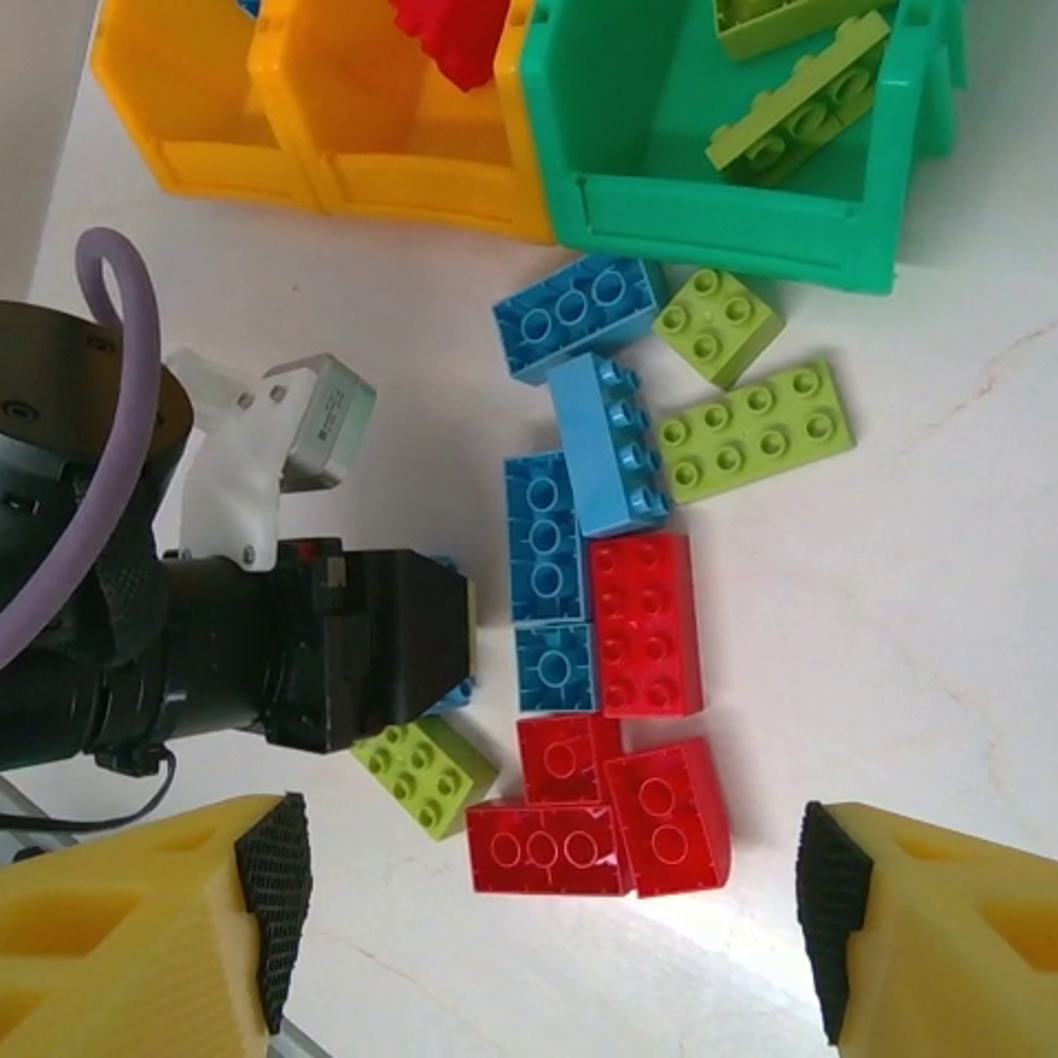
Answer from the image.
> Suppose wrapping paper unrolled sideways across the frame reached the light blue rectangular plastic brick near column 543, row 530 first and the lime green brick near column 779, row 424 second. Which edge, left or right, did it start at?
left
> Cutting a strip off one side of this photo to lose the light blue rectangular plastic brick near column 543, row 530 but keep the lime green brick near column 779, row 424, which side should I cut, right or left?
left
